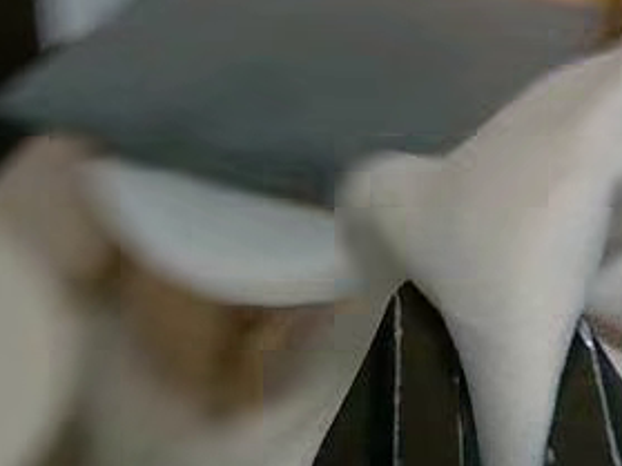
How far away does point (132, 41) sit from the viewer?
76.0cm

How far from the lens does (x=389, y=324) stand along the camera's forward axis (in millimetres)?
90

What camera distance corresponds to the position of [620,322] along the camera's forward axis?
0.111m

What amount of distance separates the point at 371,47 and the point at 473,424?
0.679m

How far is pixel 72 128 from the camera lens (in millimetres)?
776

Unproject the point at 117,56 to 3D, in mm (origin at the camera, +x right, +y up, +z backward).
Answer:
(-155, 144, -757)

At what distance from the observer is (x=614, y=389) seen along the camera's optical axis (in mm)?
82

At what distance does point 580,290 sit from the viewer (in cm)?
8.9

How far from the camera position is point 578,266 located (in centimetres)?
9.0

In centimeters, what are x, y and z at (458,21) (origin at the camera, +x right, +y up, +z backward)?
(12.5, 18.1, -76.4)

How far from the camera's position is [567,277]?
0.288ft

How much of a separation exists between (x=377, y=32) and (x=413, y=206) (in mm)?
664

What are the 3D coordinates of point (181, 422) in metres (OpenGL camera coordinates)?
(-0.130, -0.193, -0.982)

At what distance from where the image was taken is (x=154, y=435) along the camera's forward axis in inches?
38.37
